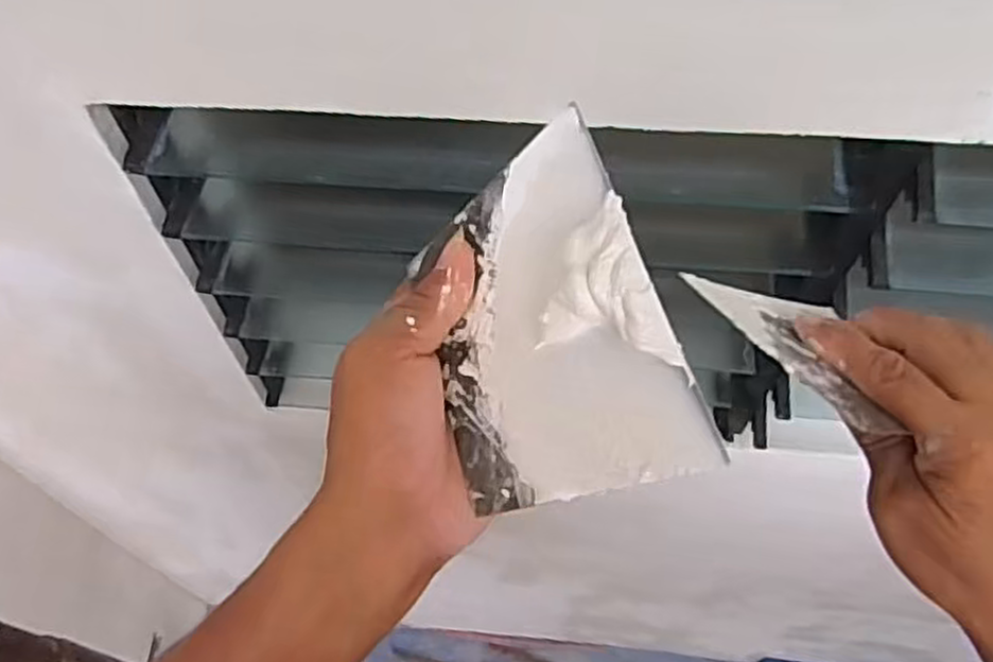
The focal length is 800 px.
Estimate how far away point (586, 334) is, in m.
0.29
